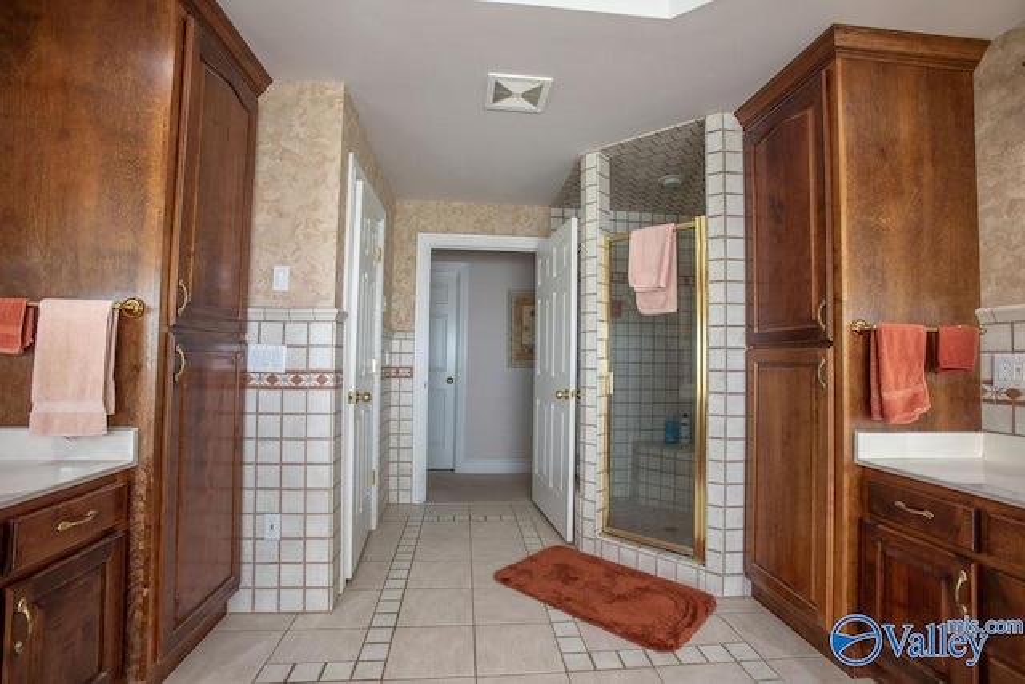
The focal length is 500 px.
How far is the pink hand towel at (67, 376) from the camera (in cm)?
135.4
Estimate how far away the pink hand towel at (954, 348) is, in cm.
165.4
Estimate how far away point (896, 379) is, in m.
1.629
